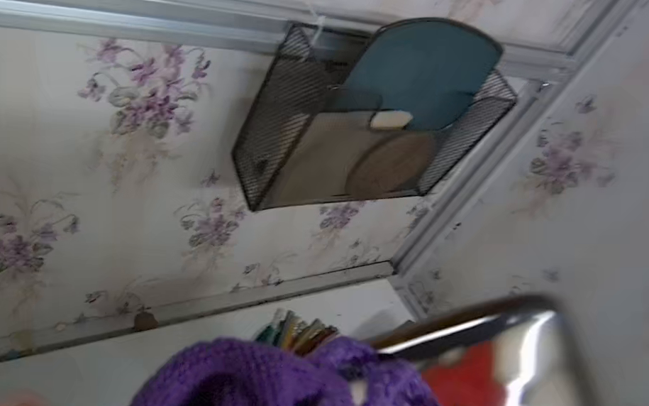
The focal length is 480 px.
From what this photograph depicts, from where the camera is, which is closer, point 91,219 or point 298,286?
point 91,219

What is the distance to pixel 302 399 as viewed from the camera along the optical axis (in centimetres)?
8.4

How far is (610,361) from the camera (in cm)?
72.4

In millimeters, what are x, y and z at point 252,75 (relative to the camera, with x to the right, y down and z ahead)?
(-76, -117, 484)

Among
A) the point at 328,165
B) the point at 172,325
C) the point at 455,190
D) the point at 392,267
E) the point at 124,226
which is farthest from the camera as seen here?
the point at 392,267

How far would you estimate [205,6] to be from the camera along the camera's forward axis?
36.7 centimetres

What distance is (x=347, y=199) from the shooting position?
0.540 meters

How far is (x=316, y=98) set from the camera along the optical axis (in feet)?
1.383

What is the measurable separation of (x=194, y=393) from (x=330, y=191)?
16.99 inches

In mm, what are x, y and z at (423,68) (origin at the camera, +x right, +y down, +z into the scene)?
(84, -110, 464)

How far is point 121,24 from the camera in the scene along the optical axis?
33.1 cm

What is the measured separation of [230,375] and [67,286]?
0.515 meters

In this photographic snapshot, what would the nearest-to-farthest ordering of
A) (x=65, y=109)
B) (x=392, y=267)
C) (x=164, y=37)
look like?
(x=164, y=37) → (x=65, y=109) → (x=392, y=267)

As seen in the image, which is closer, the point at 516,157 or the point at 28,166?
the point at 28,166

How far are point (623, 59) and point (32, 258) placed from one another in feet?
2.491

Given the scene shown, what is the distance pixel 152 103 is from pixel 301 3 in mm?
157

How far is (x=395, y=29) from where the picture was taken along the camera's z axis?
419 millimetres

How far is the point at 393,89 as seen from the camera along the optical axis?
457 millimetres

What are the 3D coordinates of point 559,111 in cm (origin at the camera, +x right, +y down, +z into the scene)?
(32.6, -11.7, 76.4)

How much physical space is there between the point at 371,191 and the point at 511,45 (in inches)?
9.64

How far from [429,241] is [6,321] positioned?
0.694 m

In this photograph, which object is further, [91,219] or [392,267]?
[392,267]

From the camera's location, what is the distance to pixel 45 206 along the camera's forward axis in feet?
1.414
